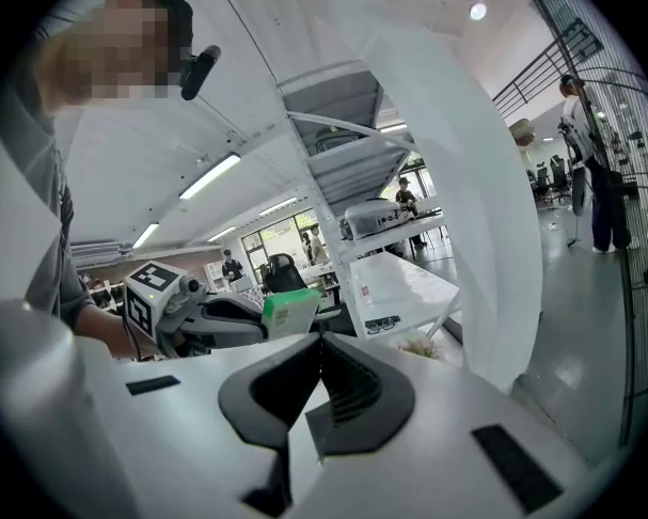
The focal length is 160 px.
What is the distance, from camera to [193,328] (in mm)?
151

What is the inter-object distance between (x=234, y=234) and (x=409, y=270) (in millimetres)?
4894

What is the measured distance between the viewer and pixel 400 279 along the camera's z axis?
1.224 m

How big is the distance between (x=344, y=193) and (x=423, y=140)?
0.954 metres

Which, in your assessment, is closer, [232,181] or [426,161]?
[426,161]

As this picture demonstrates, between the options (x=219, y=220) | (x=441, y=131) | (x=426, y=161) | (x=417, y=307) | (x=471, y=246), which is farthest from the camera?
(x=219, y=220)

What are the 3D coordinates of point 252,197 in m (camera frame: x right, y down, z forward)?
(-1.860, -1.614, 3.819)

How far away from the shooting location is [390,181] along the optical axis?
1238 mm

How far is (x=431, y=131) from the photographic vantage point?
370mm

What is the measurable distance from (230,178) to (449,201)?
136.42 inches

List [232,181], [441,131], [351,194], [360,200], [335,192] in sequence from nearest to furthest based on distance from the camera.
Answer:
[441,131], [335,192], [351,194], [360,200], [232,181]

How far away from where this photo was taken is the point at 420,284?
1.001 meters

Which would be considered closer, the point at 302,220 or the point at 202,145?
the point at 202,145

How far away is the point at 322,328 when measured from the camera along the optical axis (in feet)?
3.585

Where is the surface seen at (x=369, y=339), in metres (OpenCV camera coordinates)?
(0.214, 0.374, 0.696)

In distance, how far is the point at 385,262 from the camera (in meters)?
1.913

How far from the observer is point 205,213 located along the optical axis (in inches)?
137.55

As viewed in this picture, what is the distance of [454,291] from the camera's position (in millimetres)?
737

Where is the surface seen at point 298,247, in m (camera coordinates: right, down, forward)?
(-0.708, -0.338, 4.391)

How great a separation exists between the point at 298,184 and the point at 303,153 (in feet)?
12.081

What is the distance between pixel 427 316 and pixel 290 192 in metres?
4.268

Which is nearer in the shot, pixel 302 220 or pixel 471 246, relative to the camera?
pixel 471 246

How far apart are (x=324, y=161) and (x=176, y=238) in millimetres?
5619
